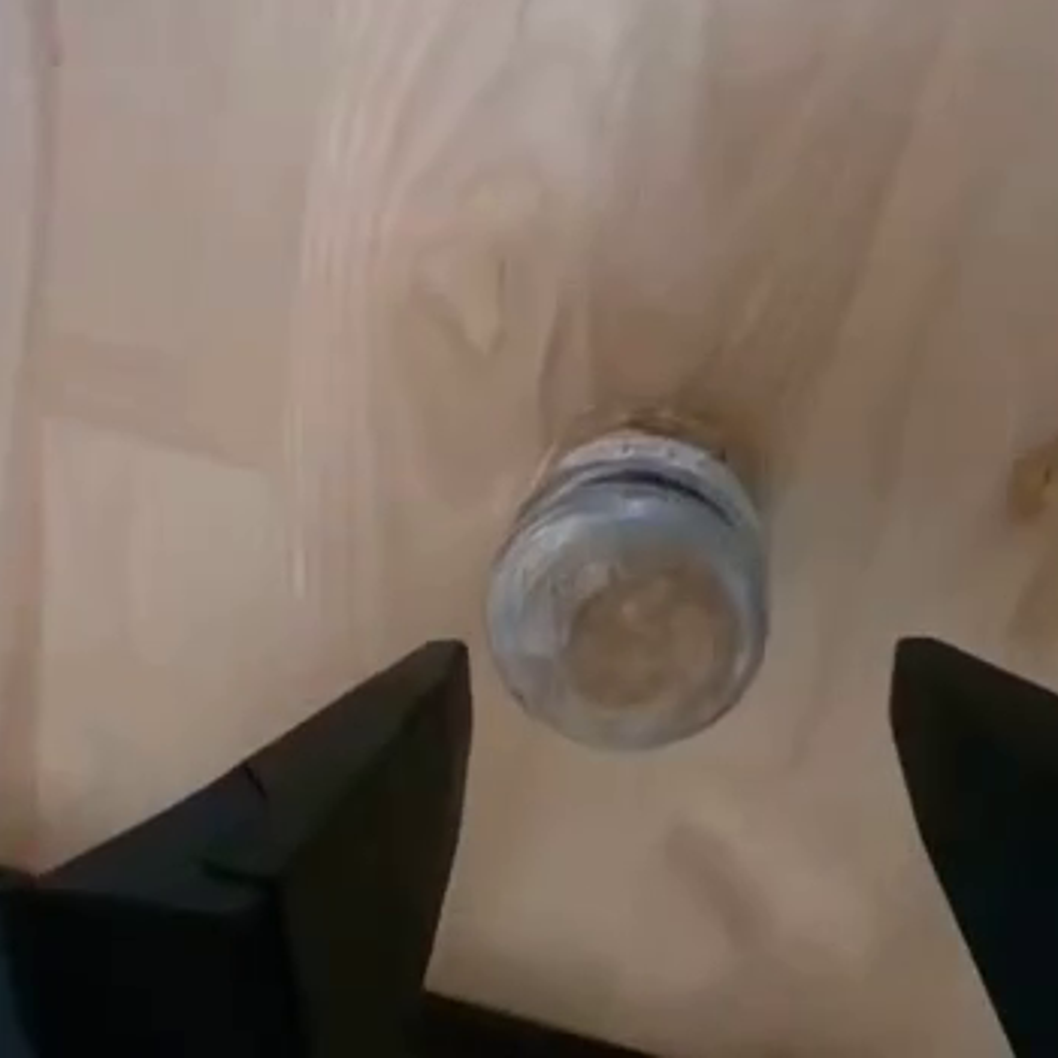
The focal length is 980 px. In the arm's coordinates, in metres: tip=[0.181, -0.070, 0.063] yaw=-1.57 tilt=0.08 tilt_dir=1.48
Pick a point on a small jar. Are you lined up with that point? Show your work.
Small jar: at (627, 575)
Going straight down, the gripper lands at: (669, 626)
Gap right in the picture ≈ -0.006 m
Gap up in the picture ≈ 0.007 m
Picture right, in the arm's axes = (cos(yaw), sin(yaw)) = (cos(-1.57), sin(-1.57)) = (0.001, -1.000)
Picture up, in the arm's axes = (-sin(yaw), cos(yaw)) = (1.000, 0.001)
Move = gap right × picture right + gap up × picture up = -0.006 × (0.001, -1.000) + 0.007 × (1.000, 0.001) = (0.007, 0.006) m
Target = tip + move = (0.181, -0.070) + (0.007, 0.006) = (0.188, -0.064) m
Length of the move = √(0.007² + 0.006²) = 0.009 m
Lined up (within 0.02 m)? 0.009 < 0.02, so yes
